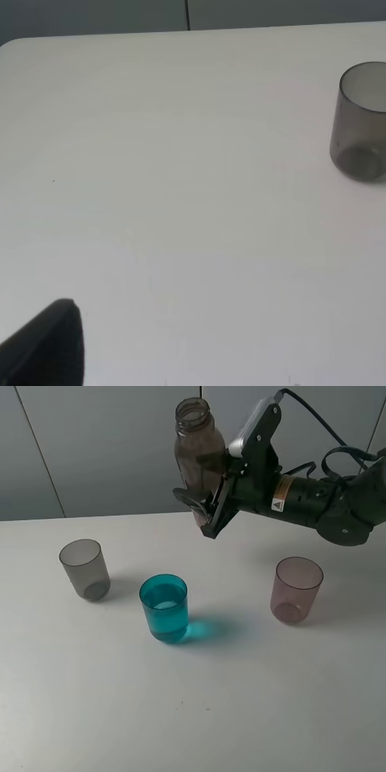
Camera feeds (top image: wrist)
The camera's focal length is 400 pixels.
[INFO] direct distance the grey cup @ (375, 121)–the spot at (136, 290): 28.4 centimetres.
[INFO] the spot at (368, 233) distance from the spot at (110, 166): 30.5 centimetres.
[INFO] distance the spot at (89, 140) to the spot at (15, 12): 45.5 centimetres.
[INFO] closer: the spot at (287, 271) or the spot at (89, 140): The spot at (287, 271).
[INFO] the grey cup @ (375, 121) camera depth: 37.7 centimetres.
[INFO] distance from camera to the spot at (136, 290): 39.2 centimetres.
